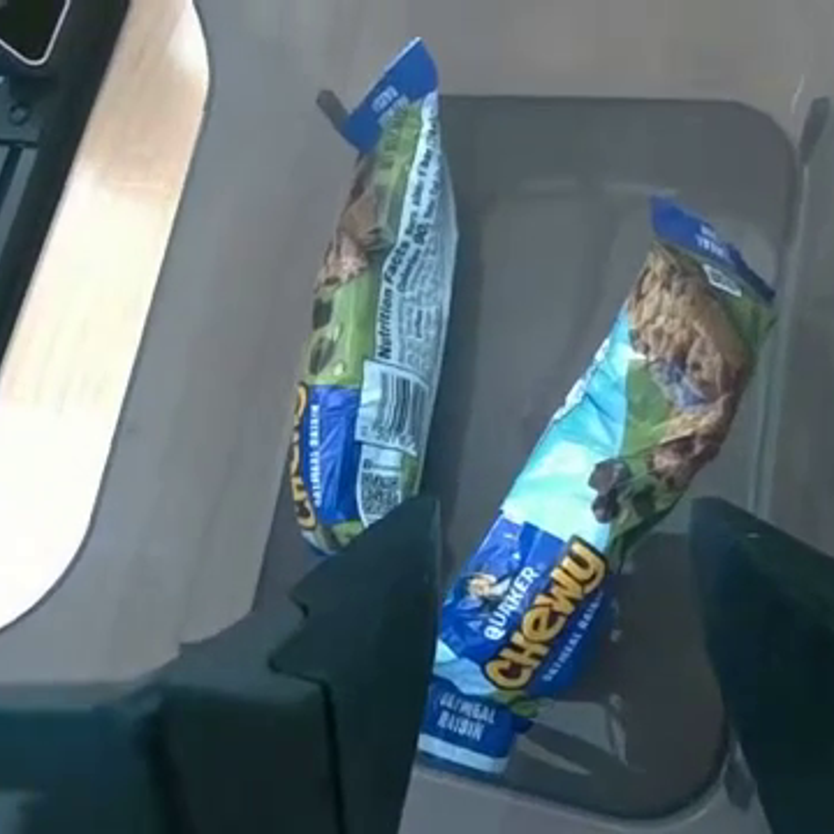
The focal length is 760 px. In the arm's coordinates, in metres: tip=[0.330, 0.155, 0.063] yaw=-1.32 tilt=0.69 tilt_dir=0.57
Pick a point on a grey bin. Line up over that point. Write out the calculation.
Grey bin: pixel (742, 105)
Where the gripper would land: (603, 570)
Error right in the picture ~ 0.037 m
Error up in the picture ~ 0.117 m
Picture right, in the arm's axes = (cos(yaw), sin(yaw)) = (cos(-1.32), sin(-1.32)) = (0.248, -0.969)
Picture up, in the arm's axes = (-sin(yaw), cos(yaw)) = (0.969, 0.248)
Move = error right * picture right + error up * picture up = 0.037 * (0.248, -0.969) + 0.117 * (0.969, 0.248) = (0.123, -0.007) m
Goal = tip + move = (0.330, 0.155) + (0.123, -0.007) = (0.453, 0.148) m
Length of the move = sqrt(0.123**2 + (-0.007)**2) = 0.123 m
Lined up already (within 0.02 m)? 0.123 >= 0.02, so no
